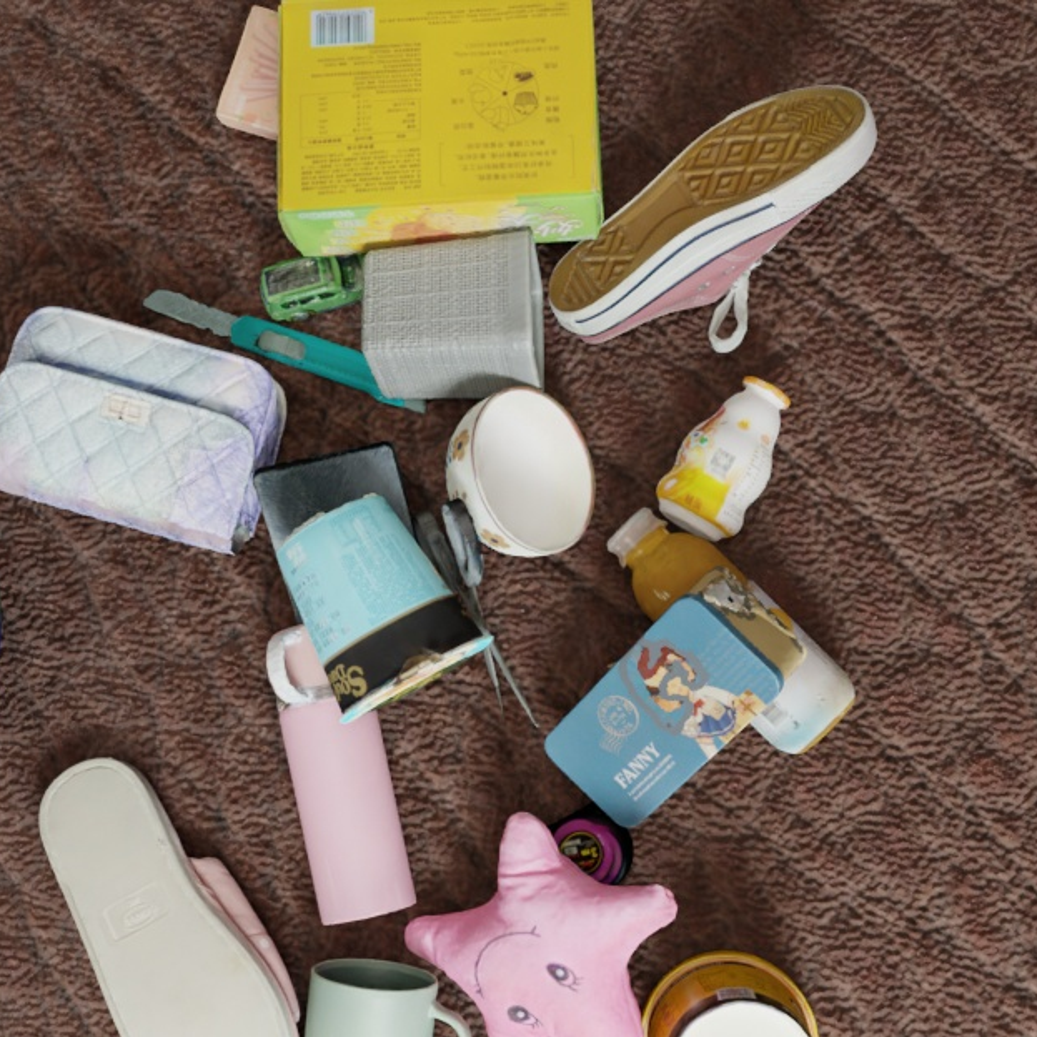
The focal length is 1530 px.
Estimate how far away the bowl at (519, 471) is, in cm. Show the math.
Edge pixels: (521, 385), (521, 557)
True span ≈ 11.6 cm
Span in pixels = 557 - 385 = 172 px
Depth = focal length · true span / span in pixels = 1530 · 11.6 / 172 = 103.2 cm
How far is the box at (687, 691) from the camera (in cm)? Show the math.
Edge pixels: (585, 793), (768, 610)
True span ≈ 16.7 cm
Span in pixels = √((768 - 585)² + (793 - 610)²) = 259 px
Depth = focal length · true span / span in pixels = 1530 · 16.7 / 259 = 98.7 cm
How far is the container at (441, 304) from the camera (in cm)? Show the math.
Edge pixels: (361, 314), (543, 314)
True span ≈ 12.2 cm
Span in pixels = 543 - 361 = 182 px
Depth = focal length · true span / span in pixels = 1530 · 12.2 / 182 = 102.6 cm
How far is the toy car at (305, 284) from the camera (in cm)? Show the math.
Edge pixels: (261, 296), (363, 277)
True span ≈ 7.2 cm
Span in pixels = √((363 - 261)² + (296 - 277)²) = 104 px
Depth = focal length · true span / span in pixels = 1530 · 7.2 / 104 = 105.9 cm
